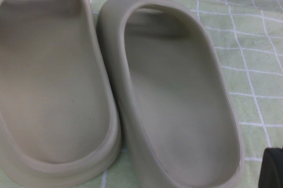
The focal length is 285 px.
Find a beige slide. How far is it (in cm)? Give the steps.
Pixel: (169, 102)
Edge pixels: (120, 112), (224, 85)
Span in the image = √((224 - 120)² + (112 - 85)²) = 107 px
Actual span ≈ 9.3 cm
Depth = focal length · actual span / span in the image = 285 · 9.3 / 107 = 24.8 cm
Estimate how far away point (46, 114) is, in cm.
22.7
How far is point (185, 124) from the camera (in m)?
0.245
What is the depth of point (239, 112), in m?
0.283
